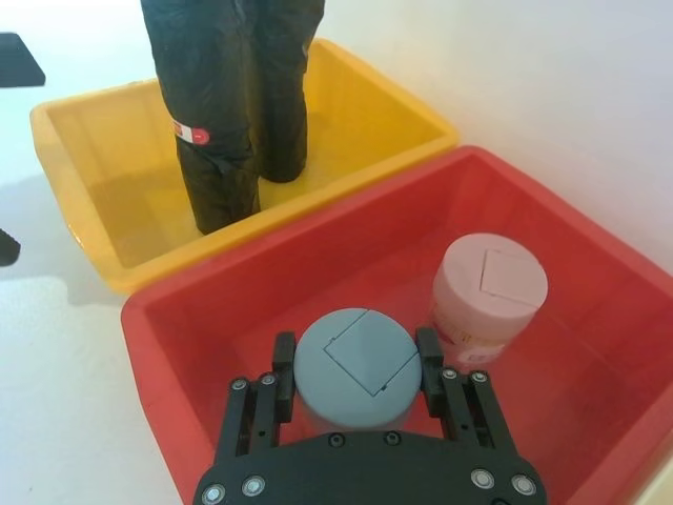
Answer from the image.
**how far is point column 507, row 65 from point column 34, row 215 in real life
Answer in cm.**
34.8

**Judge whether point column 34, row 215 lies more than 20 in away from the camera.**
No

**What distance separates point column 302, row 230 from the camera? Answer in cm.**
21.1

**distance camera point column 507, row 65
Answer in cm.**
28.5

